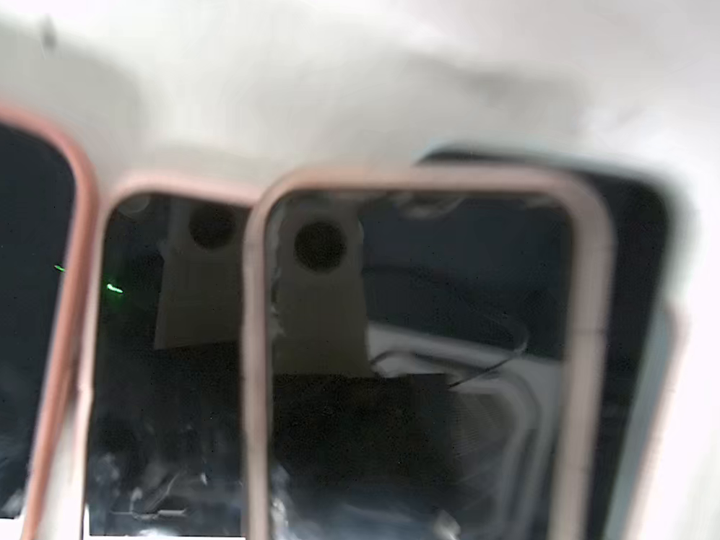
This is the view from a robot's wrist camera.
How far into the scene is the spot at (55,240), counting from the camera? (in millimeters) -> 100 mm.
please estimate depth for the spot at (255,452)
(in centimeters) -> 10.6 cm.
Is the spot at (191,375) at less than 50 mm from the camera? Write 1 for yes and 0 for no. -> 0
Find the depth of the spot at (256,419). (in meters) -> 0.107 m.
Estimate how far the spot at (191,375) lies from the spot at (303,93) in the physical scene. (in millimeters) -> 69 mm.
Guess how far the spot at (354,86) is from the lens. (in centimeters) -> 12.7 cm.
